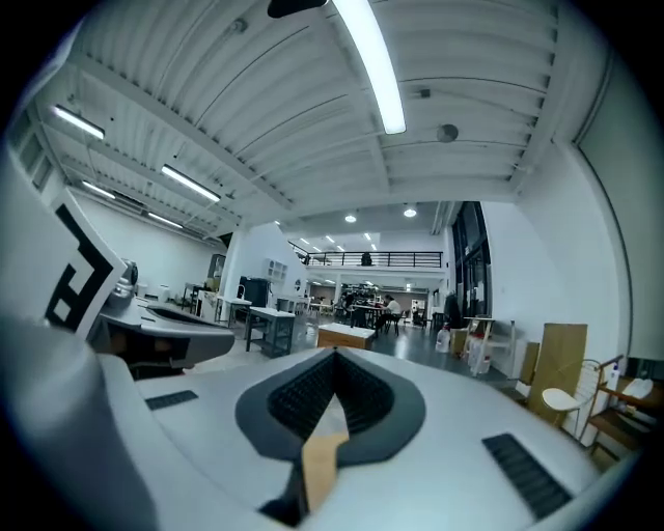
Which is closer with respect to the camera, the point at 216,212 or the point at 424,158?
the point at 424,158

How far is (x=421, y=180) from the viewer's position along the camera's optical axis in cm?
195.5

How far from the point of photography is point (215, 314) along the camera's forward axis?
9.546ft

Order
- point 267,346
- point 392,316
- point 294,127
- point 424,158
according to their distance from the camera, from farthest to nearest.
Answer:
point 392,316 > point 267,346 > point 424,158 > point 294,127

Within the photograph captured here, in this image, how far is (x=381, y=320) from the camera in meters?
4.55

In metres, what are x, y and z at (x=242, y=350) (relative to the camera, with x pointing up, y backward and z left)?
(-1.379, -2.263, 1.565)

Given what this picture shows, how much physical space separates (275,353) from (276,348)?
0.298 ft

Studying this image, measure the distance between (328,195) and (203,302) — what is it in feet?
11.63

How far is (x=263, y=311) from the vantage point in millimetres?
2292

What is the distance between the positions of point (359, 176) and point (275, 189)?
1511mm

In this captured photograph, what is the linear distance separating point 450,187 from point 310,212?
237.9 cm

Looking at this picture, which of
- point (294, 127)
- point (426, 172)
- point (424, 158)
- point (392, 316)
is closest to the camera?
point (294, 127)

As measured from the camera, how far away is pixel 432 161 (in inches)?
63.15

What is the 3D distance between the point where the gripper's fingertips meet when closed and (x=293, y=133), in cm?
220.4

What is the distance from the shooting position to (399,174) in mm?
1966

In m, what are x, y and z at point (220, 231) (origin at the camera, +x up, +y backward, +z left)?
(1.158, -4.202, 3.561)

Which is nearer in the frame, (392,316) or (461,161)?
(461,161)

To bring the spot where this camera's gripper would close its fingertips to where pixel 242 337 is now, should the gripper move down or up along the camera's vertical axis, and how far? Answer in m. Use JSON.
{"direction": "down", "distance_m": 1.390}

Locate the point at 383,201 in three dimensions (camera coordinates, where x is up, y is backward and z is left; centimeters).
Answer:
(105.2, -228.6, -76.3)

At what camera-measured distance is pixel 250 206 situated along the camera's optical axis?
10.460 feet

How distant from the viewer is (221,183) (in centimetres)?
237.8

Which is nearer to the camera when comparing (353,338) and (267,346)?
(353,338)

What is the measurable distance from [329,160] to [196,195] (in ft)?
10.34

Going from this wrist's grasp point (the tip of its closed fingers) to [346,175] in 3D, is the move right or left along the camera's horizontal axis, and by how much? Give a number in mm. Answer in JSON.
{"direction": "right", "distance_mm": 179}

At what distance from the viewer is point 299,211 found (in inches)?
114.05

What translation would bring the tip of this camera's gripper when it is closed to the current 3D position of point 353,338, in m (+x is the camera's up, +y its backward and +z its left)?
(-0.708, -1.511, -0.210)

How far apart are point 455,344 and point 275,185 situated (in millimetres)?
4368
